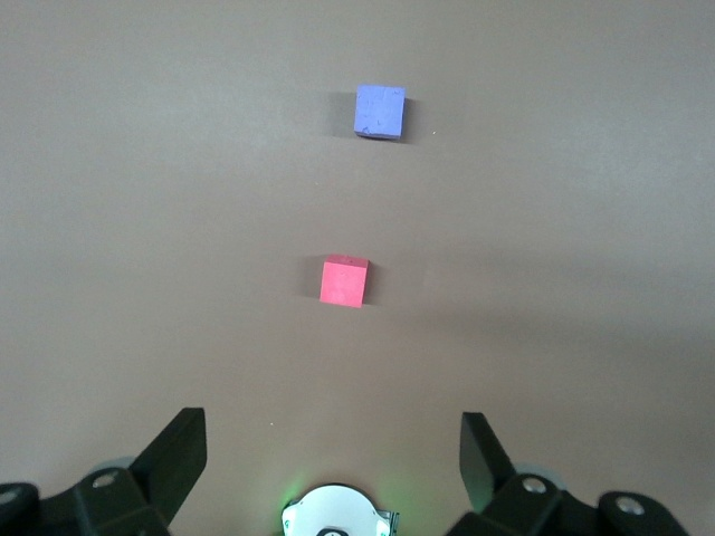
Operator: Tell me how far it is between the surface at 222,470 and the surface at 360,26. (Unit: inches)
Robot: about 29.4 in
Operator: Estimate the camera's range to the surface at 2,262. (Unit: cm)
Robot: about 68.9 cm
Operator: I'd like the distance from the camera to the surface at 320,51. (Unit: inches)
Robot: about 23.6 in
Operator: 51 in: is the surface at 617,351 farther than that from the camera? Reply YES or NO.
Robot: NO
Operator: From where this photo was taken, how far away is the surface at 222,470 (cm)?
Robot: about 75.5 cm
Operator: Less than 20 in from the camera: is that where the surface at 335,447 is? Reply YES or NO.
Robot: NO
